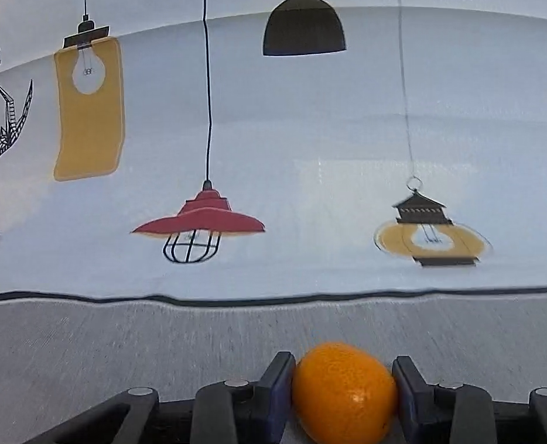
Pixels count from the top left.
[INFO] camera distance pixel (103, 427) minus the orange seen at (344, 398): -3.1 centimetres.
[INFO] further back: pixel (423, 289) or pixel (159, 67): Pixel (159, 67).
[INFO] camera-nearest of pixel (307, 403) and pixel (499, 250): Pixel (307, 403).
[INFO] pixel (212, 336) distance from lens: 18.6 centimetres.
